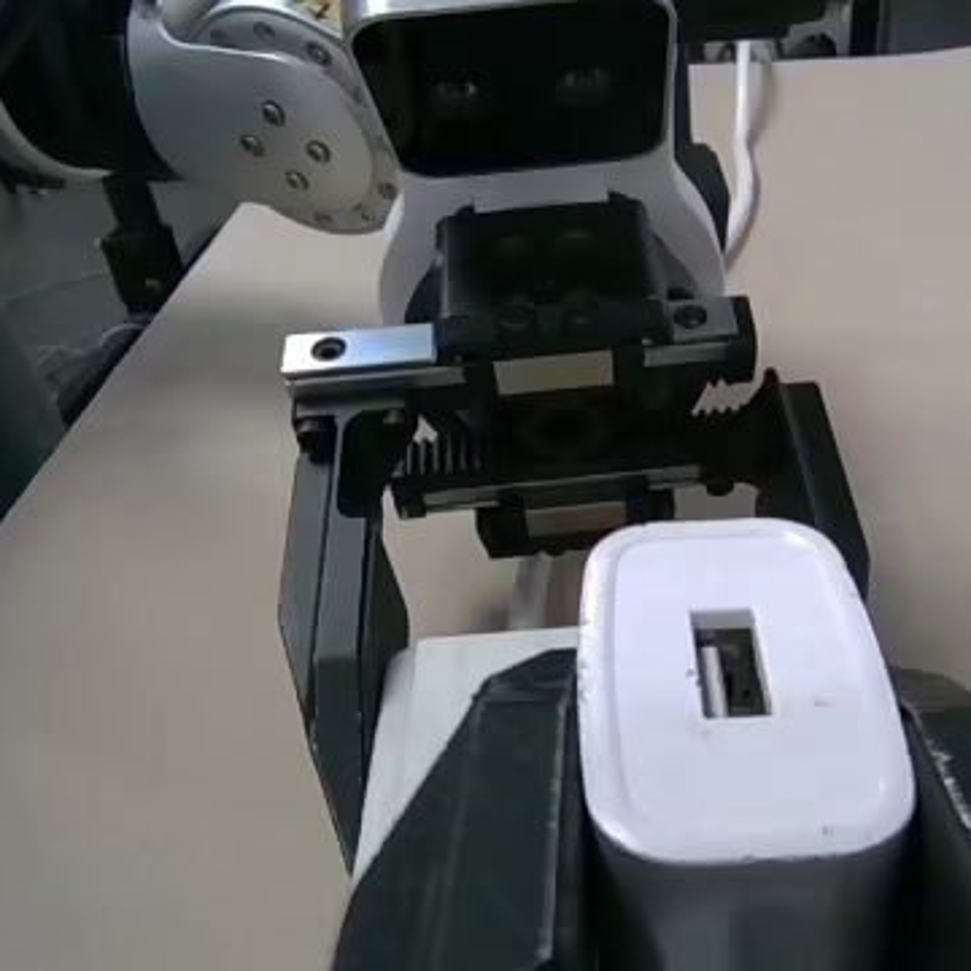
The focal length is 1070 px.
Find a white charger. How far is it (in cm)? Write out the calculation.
Location: (745, 764)
Endpoints: (612, 868), (896, 844)
Apparent span = sqrt((896 - 612)^2 + (868 - 844)^2) = 285 px
Actual span ≈ 1.8 cm
Distance = focal length * actual span / apparent span = 1070 * 1.8 / 285 = 6.8 cm
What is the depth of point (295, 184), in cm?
25.7
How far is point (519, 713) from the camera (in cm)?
8.0
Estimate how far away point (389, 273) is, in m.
0.186
